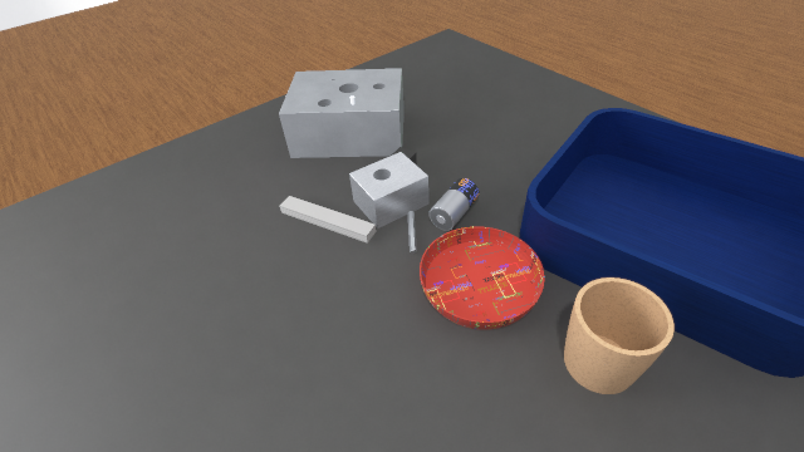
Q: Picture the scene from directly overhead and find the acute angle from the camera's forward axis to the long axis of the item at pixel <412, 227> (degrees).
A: 1°
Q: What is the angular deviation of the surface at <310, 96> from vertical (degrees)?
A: 90°
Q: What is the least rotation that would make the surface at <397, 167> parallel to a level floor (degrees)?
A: 1°
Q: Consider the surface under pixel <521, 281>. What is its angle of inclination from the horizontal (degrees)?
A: 0°
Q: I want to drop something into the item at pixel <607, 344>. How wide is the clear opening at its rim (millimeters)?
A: 63 mm
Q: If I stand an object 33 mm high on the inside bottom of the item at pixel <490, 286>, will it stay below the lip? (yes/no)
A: no
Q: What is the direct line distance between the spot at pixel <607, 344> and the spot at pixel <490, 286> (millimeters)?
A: 145 mm
